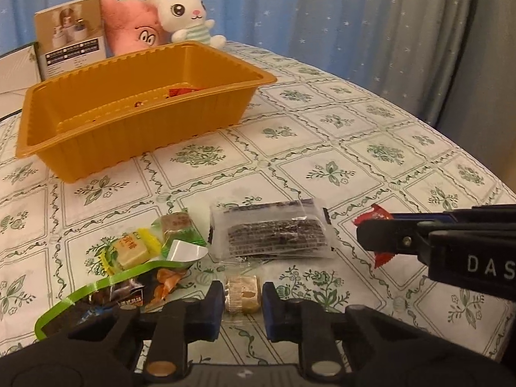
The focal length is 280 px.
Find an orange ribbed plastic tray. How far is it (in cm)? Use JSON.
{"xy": [130, 131], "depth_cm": 23.8}
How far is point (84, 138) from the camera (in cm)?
20.9
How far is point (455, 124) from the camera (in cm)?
97.2
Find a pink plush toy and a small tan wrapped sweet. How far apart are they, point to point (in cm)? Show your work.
Pink plush toy: at (130, 25), depth ≈ 43.6 cm
Small tan wrapped sweet: at (243, 300), depth ≈ 14.9 cm
Offset across the image ≈ 49.1 cm
Depth offset = 43.6 − 14.9 = 28.7 cm
Distance = √(offset across the image² + depth offset²) = √(49.1² + 28.7²) = 56.9 cm
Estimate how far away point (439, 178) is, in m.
0.27
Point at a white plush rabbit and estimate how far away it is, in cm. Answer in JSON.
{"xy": [186, 12], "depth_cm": 44.5}
